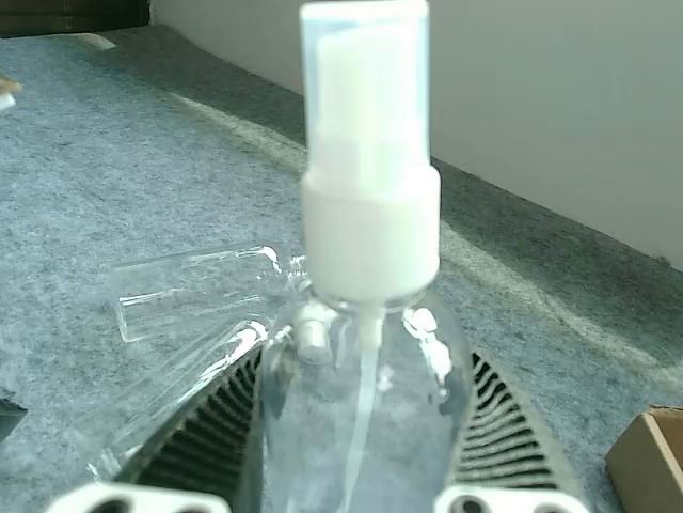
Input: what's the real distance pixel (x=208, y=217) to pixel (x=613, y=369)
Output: 11.4 inches
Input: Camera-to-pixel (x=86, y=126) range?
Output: 16.6 inches
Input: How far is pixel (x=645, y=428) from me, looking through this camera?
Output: 8.6 inches
